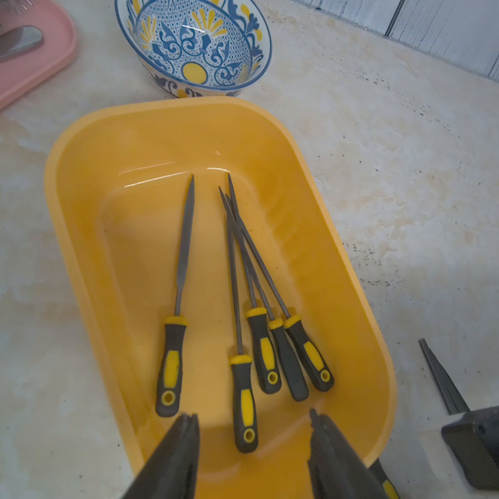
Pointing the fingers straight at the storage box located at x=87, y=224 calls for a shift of 0.108 m to the left and 0.020 m up.
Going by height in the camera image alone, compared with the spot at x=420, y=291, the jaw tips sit lower.
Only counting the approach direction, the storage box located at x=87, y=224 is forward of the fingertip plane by 0.122 m.
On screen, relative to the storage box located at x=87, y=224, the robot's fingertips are lower.
